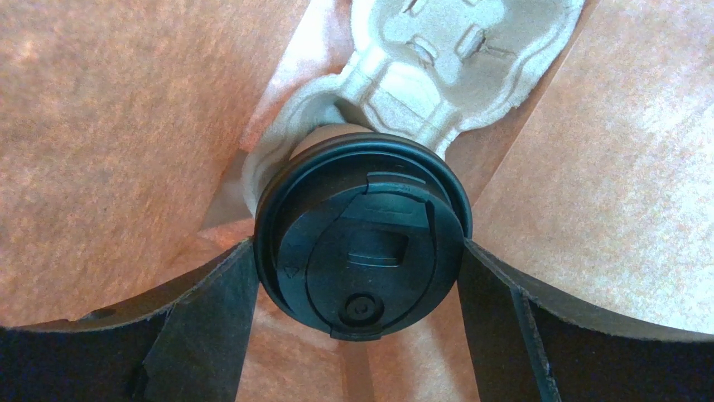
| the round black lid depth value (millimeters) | 119 |
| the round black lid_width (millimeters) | 76 |
